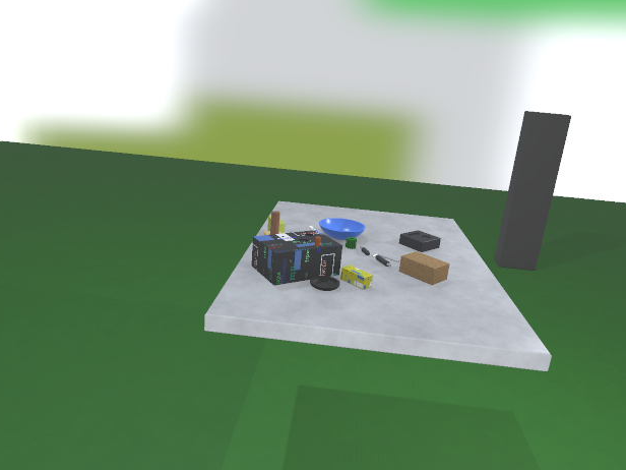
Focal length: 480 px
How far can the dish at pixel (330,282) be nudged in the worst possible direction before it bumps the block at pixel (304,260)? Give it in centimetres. Approx. 1 cm
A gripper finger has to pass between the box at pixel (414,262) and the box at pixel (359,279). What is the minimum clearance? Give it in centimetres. Approx. 11 cm
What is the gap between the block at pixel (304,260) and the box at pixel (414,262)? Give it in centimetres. Approx. 13 cm
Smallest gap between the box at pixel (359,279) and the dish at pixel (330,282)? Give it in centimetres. Approx. 2 cm
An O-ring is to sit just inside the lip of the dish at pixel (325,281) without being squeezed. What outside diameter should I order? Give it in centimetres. Approx. 5 cm
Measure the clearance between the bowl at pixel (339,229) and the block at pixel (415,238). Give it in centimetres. Approx. 8 cm
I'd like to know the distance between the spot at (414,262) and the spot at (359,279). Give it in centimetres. Approx. 13 cm
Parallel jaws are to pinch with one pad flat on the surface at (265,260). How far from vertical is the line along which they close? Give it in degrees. Approx. 90 degrees
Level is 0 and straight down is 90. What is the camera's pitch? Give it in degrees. Approx. 18 degrees
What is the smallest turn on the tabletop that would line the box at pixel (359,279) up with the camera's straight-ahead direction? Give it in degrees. Approx. 44 degrees
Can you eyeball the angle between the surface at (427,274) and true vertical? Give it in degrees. Approx. 0 degrees
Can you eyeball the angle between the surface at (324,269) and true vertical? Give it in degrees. Approx. 0 degrees
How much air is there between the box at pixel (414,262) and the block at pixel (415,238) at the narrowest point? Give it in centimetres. Approx. 10 cm
